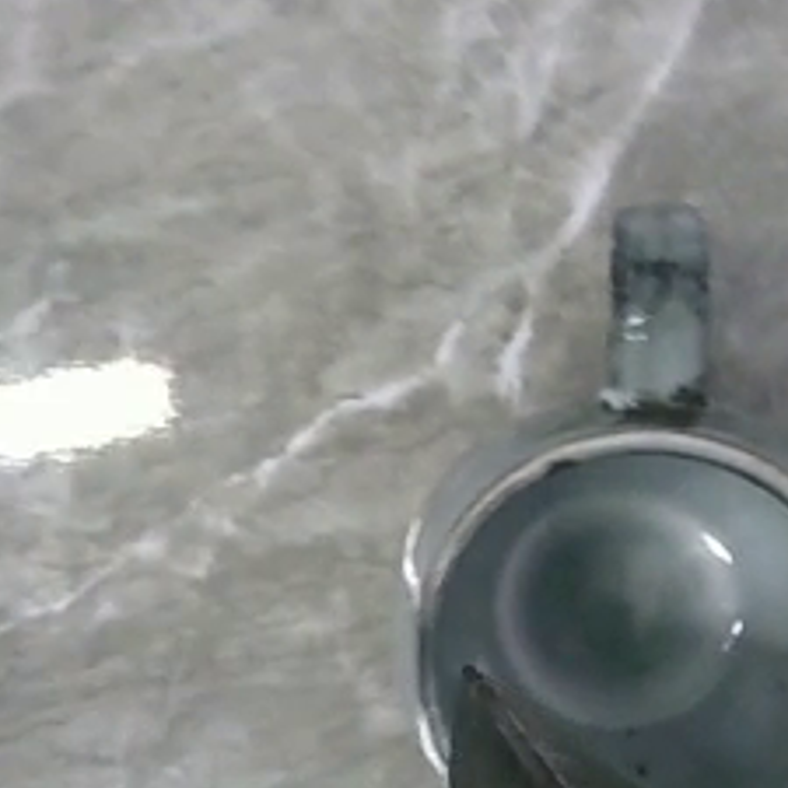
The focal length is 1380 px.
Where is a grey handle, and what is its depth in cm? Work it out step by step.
Location: (660, 243)
Edge pixels: (654, 418), (662, 205)
Size in the image = sqrt((662 - 654)^2 + (418 - 205)^2) = 213 px
Physical size: about 4.0 cm
Depth = focal length * physical size / size in the image = 1380 * 4.0 / 213 = 25.9 cm
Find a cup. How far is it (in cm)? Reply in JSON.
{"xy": [667, 597], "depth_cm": 32.3}
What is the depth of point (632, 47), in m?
0.318
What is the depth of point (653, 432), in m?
0.242
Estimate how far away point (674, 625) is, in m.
0.322
